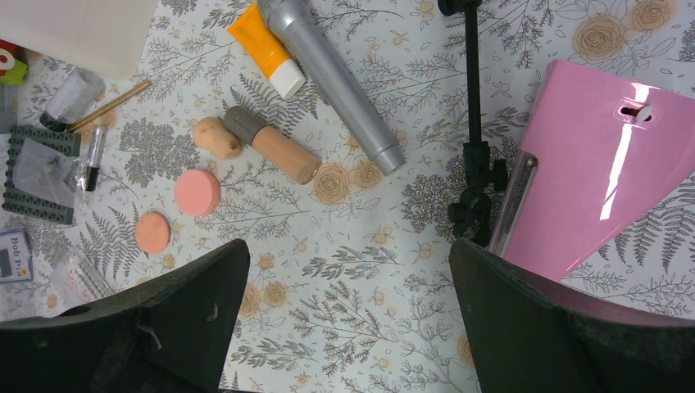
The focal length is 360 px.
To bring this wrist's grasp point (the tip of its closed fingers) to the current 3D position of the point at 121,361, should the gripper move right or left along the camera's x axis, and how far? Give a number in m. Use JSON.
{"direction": "left", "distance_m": 0.043}

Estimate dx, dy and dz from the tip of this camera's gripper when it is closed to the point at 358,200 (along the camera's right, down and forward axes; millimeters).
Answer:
(9, -19, 224)

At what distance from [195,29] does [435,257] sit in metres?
0.39

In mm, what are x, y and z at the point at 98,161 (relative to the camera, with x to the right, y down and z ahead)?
(-341, -53, 475)

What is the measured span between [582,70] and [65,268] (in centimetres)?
64.4

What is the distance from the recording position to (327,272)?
15.11 inches

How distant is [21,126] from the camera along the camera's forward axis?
1.682ft

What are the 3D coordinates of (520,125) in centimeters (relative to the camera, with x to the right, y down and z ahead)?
(15.8, -7.0, 32.7)

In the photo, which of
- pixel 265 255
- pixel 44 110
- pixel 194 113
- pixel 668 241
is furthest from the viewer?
pixel 44 110

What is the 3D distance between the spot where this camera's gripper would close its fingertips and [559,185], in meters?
0.18

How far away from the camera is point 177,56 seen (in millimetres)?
441

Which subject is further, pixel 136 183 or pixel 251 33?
pixel 136 183

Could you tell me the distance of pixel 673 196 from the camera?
29.3cm

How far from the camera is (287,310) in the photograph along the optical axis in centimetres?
39.8

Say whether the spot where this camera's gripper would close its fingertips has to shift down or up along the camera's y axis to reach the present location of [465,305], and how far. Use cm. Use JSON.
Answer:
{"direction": "down", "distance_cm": 2.0}

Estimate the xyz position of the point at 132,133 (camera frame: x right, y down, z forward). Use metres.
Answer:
(-0.288, -0.089, 0.463)

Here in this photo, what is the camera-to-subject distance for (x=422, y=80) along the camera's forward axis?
0.35 meters

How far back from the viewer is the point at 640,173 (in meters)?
0.23

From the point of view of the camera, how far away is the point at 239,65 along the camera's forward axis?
1.362 ft

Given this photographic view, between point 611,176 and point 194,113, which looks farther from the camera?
point 194,113

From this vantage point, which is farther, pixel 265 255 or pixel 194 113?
pixel 194 113

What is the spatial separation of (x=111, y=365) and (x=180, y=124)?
0.43 meters

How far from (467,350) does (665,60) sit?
1.008 ft

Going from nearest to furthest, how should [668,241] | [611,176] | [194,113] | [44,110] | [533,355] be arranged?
1. [533,355]
2. [611,176]
3. [668,241]
4. [194,113]
5. [44,110]

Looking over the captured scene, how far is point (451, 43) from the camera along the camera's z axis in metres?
0.34

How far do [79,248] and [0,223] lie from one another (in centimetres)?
16.7

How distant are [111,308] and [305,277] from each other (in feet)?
1.06
